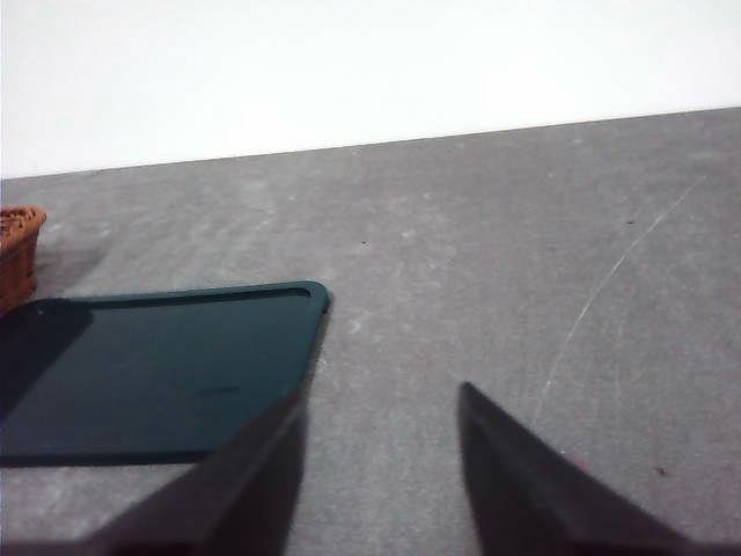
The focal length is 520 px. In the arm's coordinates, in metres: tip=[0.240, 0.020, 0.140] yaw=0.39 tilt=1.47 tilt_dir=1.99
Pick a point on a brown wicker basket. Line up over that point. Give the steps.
Brown wicker basket: pixel (21, 222)
Where the gripper would land: below the picture
Gap right in the picture ≈ -0.309 m
Gap up in the picture ≈ 0.312 m
Picture right, in the arm's axes = (cos(yaw), sin(yaw)) = (cos(0.39), sin(0.39)) = (0.925, 0.380)
Picture up, in the arm's axes = (-sin(yaw), cos(yaw)) = (-0.380, 0.925)
Move = gap right · picture right + gap up · picture up = -0.309 · (0.925, 0.380) + 0.312 · (-0.380, 0.925) = (-0.404, 0.171) m
New position = tip + move = (0.240, 0.020) + (-0.404, 0.171) = (-0.164, 0.191) m
Length of the move = √((-0.404)² + 0.171²) = 0.439 m
Lined up before the move (within 0.02 m)? 0.439 ≥ 0.02, so no
